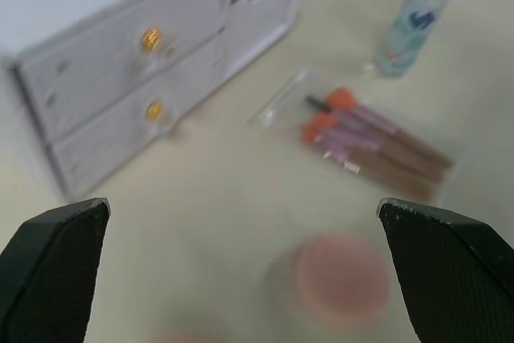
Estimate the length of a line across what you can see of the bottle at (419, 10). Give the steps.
True size ≈ 2.9 cm
Edges: (403, 2), (436, 19)
Size in the image = √((436 - 403)² + (19 - 2)²) = 37 px
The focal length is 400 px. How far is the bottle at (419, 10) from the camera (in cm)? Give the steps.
Depth = focal length × true size / size in the image = 400 × 2.9 / 37 = 31.4 cm
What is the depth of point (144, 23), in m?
0.217
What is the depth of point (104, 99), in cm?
22.5
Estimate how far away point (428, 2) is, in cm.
30.6
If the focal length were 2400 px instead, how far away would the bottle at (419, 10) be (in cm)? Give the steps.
Depth = focal length × true size / size in the image = 2400 × 2.9 / 37 = 188.1 cm
